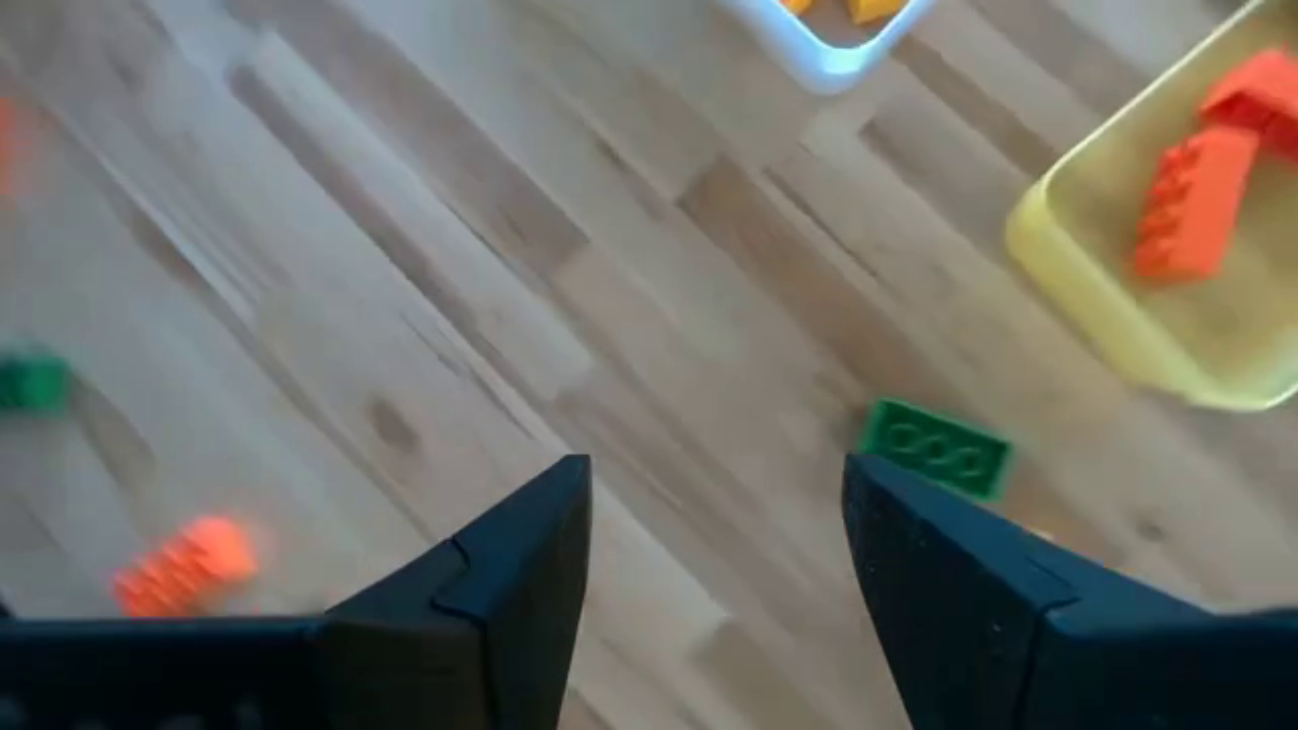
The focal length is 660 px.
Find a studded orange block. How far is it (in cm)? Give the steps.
Location: (205, 560)
Endpoints: (124, 607), (244, 535)
Size in pixels = √((244 − 124)² + (607 − 535)²) = 140 px
Actual size ≈ 7.4 cm
Distance from the camera = focal length × actual size ÷ size in pixels = 660 × 7.4 ÷ 140 = 34.9 cm
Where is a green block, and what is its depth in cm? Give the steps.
Location: (925, 443)
Endpoints: (870, 420), (1003, 475)
Size in pixels = √((1003 − 870)² + (475 − 420)²) = 144 px
Actual size ≈ 7.0 cm
Distance from the camera = focal length × actual size ÷ size in pixels = 660 × 7.0 ÷ 144 = 32.1 cm
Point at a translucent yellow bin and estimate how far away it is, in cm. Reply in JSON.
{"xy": [1197, 337], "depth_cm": 32.1}
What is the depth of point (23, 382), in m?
0.373
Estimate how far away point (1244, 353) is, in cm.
31.8
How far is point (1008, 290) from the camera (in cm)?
33.1
